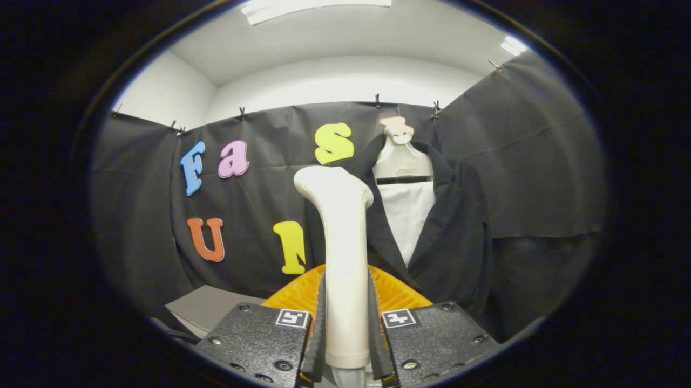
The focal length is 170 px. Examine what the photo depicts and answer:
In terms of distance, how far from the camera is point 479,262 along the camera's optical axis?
282 mm

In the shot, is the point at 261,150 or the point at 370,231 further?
the point at 261,150

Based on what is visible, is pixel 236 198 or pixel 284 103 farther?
pixel 284 103

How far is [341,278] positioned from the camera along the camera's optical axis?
0.339 ft

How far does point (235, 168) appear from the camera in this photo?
0.73 m

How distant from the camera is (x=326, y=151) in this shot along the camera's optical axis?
31.68 inches

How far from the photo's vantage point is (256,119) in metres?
0.77

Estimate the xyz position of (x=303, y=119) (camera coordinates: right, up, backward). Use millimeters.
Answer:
(-245, 466, -807)

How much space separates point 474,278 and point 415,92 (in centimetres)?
122.1

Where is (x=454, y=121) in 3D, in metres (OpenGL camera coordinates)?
(0.538, 0.450, -0.697)

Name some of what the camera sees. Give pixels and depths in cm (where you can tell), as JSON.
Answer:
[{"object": "white garment steamer", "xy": [344, 253]}, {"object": "pale hanger", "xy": [401, 158]}, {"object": "white shirt panel", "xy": [407, 215], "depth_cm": 32.1}, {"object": "black jacket", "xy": [458, 231], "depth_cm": 29.9}]

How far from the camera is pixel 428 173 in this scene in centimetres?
34.5

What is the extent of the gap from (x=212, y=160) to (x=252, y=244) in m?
0.58

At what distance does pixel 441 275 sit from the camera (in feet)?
0.93

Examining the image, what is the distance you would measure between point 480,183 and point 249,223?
905mm

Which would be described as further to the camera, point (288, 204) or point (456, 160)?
point (288, 204)

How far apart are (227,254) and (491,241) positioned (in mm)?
1093

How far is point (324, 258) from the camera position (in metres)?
0.31
